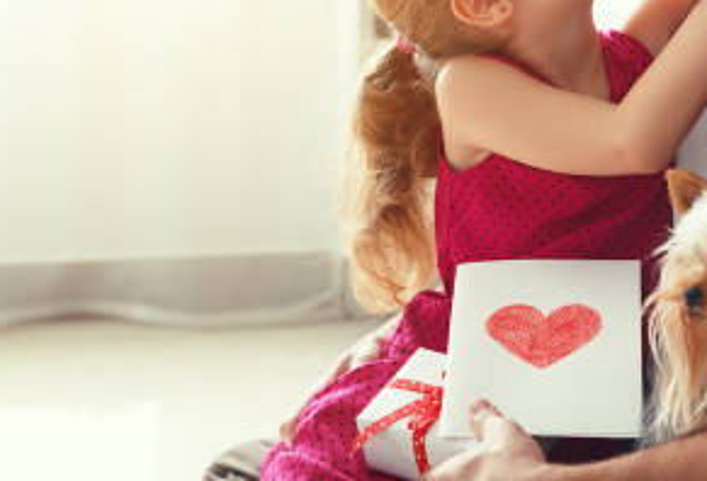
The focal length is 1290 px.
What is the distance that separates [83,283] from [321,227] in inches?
22.3

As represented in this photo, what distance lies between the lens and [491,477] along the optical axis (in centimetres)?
104

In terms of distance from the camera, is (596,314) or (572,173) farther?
(572,173)

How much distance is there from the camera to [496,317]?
1.15 meters

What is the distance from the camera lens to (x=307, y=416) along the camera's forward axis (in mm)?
1336

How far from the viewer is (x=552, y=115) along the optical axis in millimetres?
1296

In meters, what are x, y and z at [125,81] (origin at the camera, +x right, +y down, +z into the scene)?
(-0.52, -0.36, 2.95)

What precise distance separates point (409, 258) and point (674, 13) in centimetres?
43

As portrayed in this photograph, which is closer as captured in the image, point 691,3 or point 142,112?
point 691,3

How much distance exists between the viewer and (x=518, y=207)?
1.35m

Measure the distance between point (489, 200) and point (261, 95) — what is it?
172 centimetres

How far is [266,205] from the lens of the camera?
3.06m

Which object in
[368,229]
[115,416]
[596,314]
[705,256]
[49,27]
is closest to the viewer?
[705,256]

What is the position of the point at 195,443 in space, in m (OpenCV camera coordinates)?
(-0.27, 0.35, 2.29)

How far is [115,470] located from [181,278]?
0.88m

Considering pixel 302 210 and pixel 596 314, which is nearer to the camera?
pixel 596 314

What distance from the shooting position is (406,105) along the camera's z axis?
4.98 feet

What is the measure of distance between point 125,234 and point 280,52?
1.82 feet

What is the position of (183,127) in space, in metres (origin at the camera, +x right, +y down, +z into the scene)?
(-0.39, -0.26, 2.99)

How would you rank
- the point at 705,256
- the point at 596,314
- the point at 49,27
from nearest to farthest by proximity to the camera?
the point at 705,256 → the point at 596,314 → the point at 49,27

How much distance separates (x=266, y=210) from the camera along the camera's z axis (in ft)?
10.0

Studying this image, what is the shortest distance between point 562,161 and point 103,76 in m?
1.85

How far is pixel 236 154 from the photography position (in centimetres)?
303
